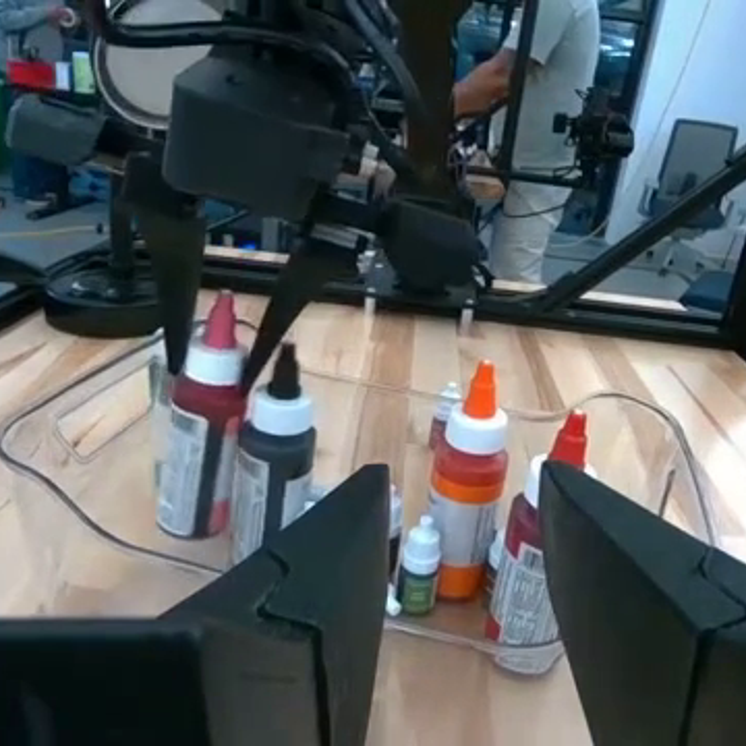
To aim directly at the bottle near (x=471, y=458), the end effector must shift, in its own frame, down.
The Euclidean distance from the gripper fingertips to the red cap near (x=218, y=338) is 21.1 cm.
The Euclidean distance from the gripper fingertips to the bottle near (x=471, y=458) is 19.8 cm.
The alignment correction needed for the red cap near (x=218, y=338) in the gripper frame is 9.5 cm left and 2.8 cm down.
